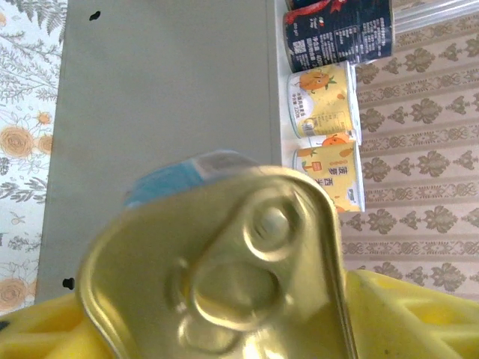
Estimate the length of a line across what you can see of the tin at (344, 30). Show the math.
Actual span ≈ 10.5 cm
Edge pixels: (285, 39), (392, 24)
Span in pixels = sqrt((392 - 285)^2 + (39 - 24)^2) = 108 px
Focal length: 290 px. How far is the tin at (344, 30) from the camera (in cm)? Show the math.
Depth = focal length * actual span / span in pixels = 290 * 10.5 / 108 = 28.2 cm
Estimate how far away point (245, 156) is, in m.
0.28
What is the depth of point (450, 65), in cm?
74.4
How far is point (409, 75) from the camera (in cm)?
78.2
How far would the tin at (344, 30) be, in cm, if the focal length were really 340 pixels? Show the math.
Depth = focal length * actual span / span in pixels = 340 * 10.5 / 108 = 33.1 cm
